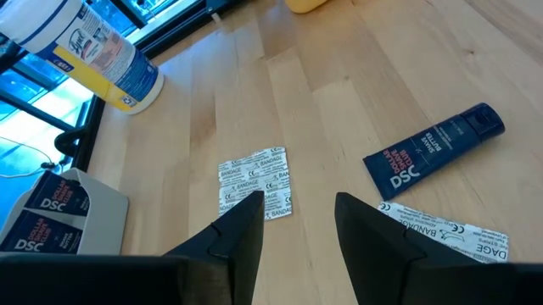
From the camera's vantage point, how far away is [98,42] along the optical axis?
16.18 inches

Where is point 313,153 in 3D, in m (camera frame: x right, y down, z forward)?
(0.042, -0.001, 0.293)

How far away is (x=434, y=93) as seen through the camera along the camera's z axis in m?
0.261

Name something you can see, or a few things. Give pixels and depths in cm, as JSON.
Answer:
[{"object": "dark blue tube", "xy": [433, 152], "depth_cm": 21.9}, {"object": "silvery square packet", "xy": [255, 183], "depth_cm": 31.0}, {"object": "blue label", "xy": [137, 77], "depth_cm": 46.8}, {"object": "pale wooden table", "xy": [339, 101], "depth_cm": 30.9}]

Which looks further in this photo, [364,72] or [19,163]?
[19,163]

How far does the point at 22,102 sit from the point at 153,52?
8.074 ft

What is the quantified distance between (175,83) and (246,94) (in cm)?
18.3

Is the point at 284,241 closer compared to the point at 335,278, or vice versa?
the point at 335,278

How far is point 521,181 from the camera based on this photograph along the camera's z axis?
0.199 meters

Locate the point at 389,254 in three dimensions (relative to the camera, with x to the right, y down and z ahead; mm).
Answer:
(28, 24, 65)

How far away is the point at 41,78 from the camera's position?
3.254m

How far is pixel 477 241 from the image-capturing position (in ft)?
0.635

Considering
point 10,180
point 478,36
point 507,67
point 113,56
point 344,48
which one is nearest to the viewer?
point 507,67

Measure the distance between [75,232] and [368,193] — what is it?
36.2 centimetres

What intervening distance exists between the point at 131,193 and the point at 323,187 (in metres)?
0.296

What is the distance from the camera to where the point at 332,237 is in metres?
0.244

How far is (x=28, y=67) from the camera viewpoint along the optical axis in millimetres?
3130

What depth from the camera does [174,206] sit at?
0.353 m
